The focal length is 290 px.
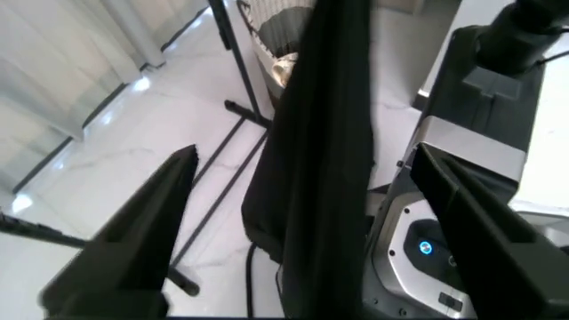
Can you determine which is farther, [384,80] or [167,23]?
[167,23]

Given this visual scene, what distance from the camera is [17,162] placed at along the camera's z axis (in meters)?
1.25

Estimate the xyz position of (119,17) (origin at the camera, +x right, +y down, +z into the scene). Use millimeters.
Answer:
(-727, -639, 1269)

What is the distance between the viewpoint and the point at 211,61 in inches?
60.25

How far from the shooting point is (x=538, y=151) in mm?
1010

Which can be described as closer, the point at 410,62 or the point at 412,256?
the point at 412,256

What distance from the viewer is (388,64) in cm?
137.7

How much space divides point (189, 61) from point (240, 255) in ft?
3.50

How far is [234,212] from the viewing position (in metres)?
1.13

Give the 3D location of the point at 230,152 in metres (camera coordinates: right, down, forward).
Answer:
(-0.228, -0.038, 1.261)

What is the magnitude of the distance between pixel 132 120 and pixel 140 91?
185 millimetres

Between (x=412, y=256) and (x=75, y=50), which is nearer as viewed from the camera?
(x=412, y=256)

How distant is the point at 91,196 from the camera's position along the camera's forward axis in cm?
124.3

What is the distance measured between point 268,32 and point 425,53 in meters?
0.77

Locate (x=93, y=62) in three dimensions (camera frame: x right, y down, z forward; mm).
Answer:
(-897, -467, 1353)

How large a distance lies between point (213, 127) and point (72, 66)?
689mm

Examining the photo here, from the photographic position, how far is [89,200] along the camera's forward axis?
1.24 metres

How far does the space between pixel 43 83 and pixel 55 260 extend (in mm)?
745

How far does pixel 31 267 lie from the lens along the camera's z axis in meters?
1.13

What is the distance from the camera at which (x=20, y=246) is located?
3.850ft

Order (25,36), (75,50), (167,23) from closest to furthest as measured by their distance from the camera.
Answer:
(25,36) < (75,50) < (167,23)

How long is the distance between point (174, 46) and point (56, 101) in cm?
64.4

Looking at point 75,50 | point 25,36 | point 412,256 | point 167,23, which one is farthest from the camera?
point 167,23
